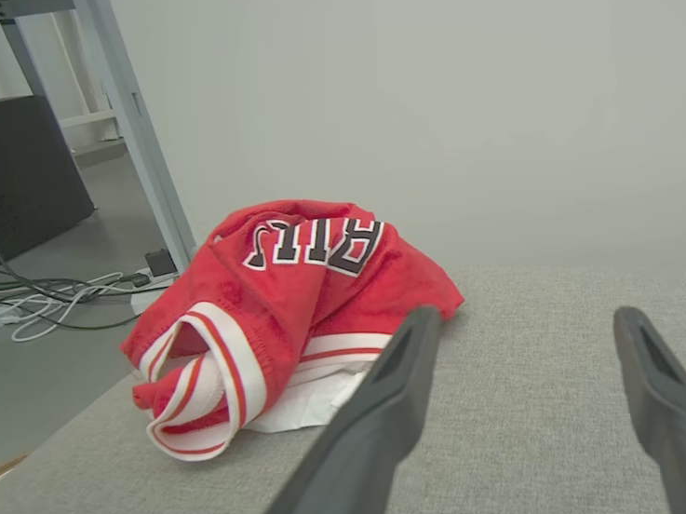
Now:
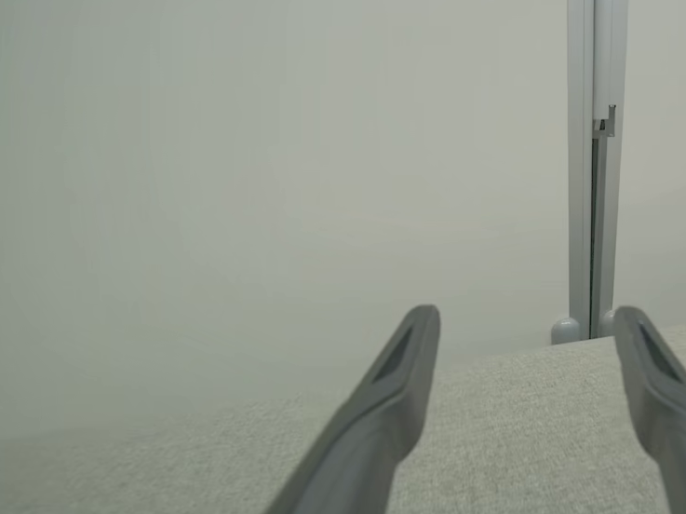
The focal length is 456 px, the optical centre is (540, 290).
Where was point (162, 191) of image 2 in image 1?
[485, 125]
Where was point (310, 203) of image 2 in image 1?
[578, 142]
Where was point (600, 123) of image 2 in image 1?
out of view
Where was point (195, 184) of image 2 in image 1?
[507, 122]
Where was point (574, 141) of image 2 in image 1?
out of view
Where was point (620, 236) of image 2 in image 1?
out of view
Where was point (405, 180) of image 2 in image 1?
[649, 130]
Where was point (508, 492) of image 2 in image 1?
out of view
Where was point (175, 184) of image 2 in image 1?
[494, 121]
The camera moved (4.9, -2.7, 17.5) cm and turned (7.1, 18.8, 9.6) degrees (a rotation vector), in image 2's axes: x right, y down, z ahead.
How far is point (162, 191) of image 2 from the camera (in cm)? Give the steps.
In image 1: (485, 125)
Lens distortion: too large to triangulate
Estimated depth ≈ 43.0 cm
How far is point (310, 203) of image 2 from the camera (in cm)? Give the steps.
In image 1: (578, 142)
Lens distortion: small
Corrected for the turn = (578, 142) rotated by (-7.1, -18.8, -9.6) degrees = (407, 207)
Disparity in x = 407 - 310 = 97 px
Pixels from centre = 407 - 540 = -133 px
Depth = (focal length · move right - pixels from centre · move ahead) / disparity = (456 · 4.9 - (-133) · 17.5) / 97 = (2234.4 - (-2327.5)) / 97 = 4561.9 / 97 = 47.0 cm
